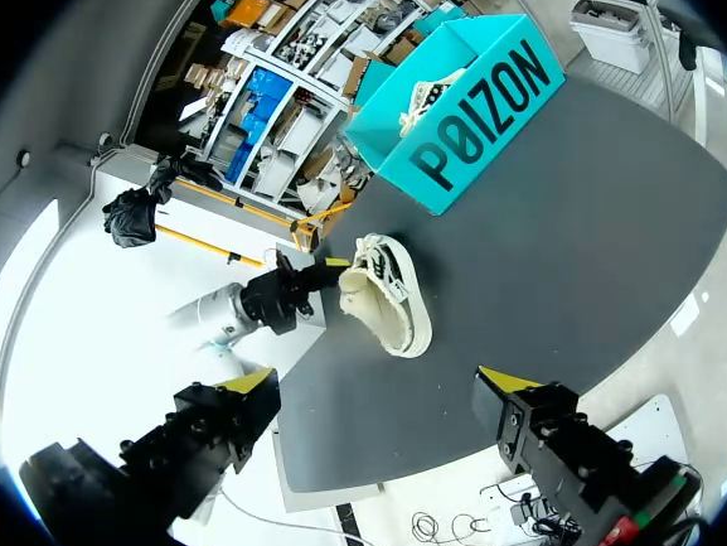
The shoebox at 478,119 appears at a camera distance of 34 centimetres.
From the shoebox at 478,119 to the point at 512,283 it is 26 centimetres.
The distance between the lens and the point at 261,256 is 229 centimetres.
